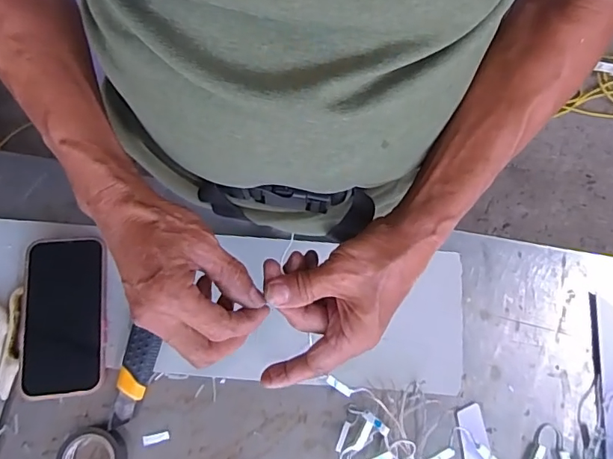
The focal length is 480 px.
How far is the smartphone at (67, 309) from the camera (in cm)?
47.5
